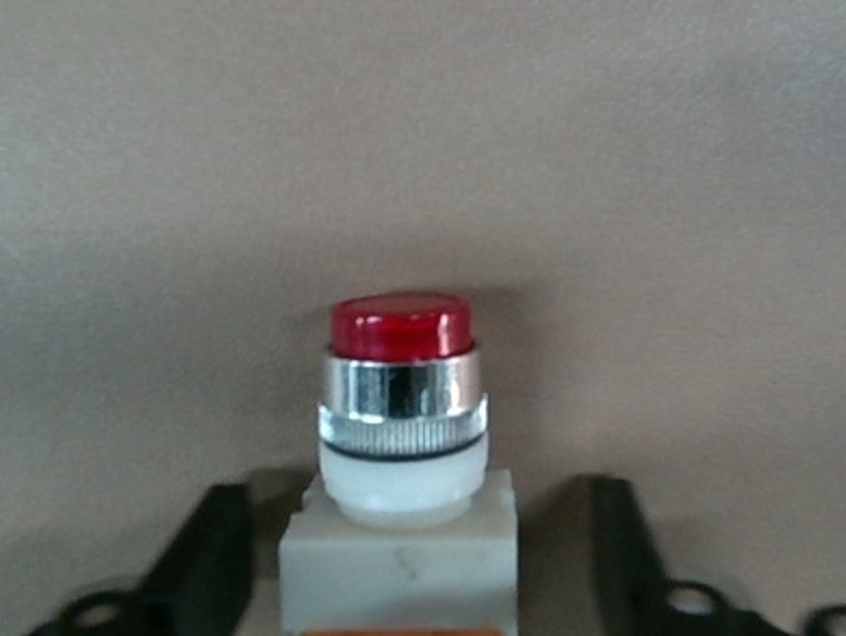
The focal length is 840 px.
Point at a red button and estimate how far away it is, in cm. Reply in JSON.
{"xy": [408, 324], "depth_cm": 13.6}
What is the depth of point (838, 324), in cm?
15.1
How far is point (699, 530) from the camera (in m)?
0.153
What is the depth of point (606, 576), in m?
0.133
